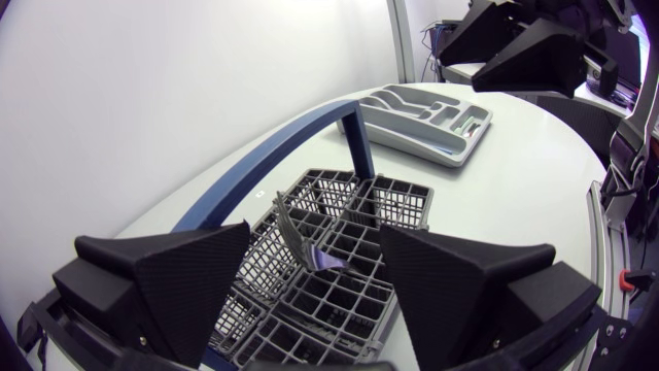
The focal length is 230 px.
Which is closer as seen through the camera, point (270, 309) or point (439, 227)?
point (270, 309)

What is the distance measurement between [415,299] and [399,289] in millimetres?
14

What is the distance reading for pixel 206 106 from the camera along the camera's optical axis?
60.2cm

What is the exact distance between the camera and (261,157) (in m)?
0.124

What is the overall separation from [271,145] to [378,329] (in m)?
0.128

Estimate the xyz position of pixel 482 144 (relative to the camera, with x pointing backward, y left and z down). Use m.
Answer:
(-0.429, -0.363, -0.052)

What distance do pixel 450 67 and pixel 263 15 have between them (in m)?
0.980

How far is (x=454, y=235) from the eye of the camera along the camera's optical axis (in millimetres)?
280

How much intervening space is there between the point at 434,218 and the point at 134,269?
35.4 cm

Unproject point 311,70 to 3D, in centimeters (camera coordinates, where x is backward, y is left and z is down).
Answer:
(-83.5, 3.2, -37.1)

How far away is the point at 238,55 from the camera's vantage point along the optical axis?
62.2 cm

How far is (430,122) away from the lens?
483mm

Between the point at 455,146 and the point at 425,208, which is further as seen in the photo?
the point at 455,146

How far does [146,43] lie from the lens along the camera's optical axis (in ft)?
1.372

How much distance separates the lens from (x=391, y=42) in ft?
3.773

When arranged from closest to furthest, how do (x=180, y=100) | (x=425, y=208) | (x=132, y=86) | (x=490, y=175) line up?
(x=425, y=208)
(x=490, y=175)
(x=132, y=86)
(x=180, y=100)

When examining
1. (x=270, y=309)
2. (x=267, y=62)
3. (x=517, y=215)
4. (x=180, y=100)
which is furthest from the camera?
(x=267, y=62)

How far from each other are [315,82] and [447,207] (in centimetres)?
70.3

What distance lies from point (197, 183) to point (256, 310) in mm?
521

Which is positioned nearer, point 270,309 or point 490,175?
point 270,309

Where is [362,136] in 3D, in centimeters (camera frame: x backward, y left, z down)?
(-20.6, -3.9, -2.8)

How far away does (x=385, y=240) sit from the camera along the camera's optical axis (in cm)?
9.4

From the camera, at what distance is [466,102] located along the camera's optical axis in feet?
1.732
